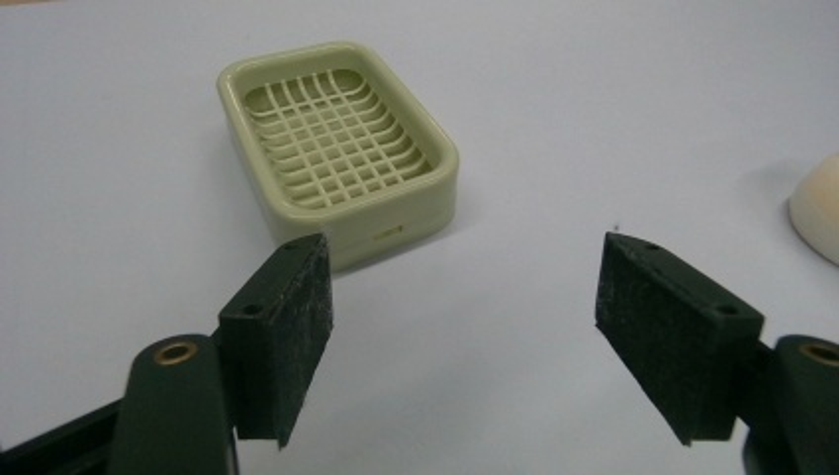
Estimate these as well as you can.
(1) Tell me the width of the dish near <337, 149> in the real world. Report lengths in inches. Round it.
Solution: 3 in
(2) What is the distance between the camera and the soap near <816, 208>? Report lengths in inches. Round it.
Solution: 8 in
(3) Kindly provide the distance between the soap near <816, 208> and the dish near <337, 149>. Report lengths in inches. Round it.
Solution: 9 in
